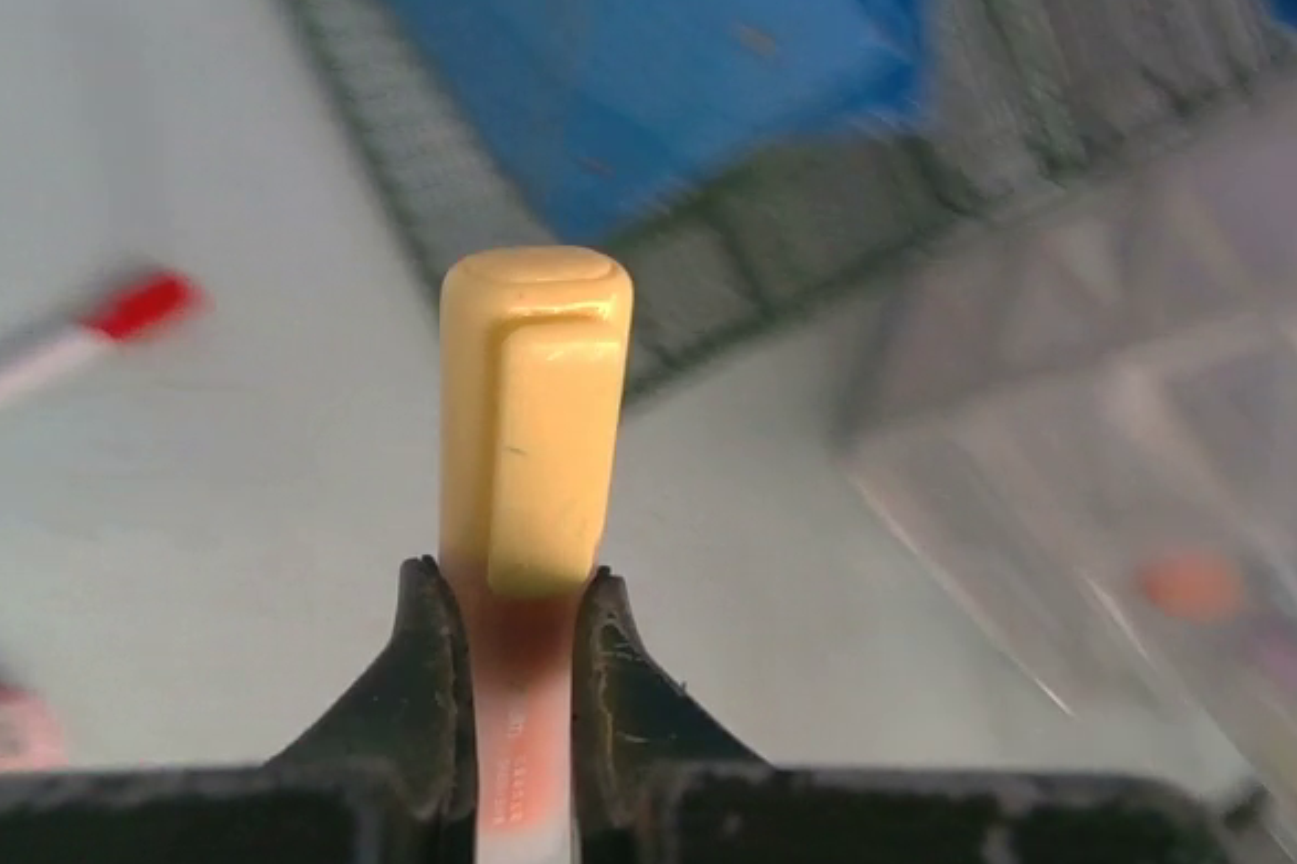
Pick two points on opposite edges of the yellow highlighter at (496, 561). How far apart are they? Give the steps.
Physical size ~ 2.0 cm
Endpoints: (439, 561), (594, 563)
Size in the image = sqrt((594 - 439)**2 + (563 - 561)**2) = 155 px
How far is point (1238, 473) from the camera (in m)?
0.41
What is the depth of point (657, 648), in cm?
38.8
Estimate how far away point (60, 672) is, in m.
0.26
